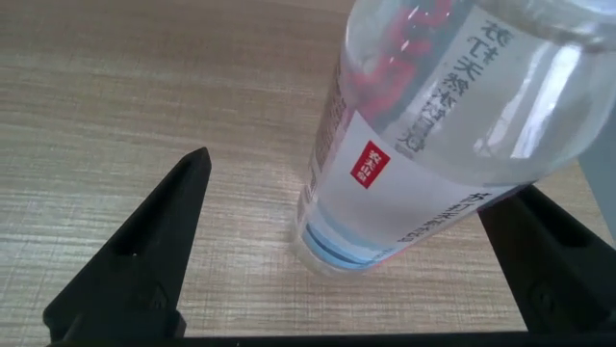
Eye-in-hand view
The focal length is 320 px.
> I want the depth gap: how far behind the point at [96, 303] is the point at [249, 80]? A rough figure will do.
7 inches.
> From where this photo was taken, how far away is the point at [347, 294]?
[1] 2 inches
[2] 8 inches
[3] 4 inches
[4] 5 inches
2
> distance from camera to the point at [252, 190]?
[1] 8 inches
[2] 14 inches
1
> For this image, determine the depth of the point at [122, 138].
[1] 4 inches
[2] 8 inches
2
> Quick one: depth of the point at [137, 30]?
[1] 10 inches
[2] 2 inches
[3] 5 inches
1
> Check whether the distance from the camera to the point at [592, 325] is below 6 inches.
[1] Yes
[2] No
1
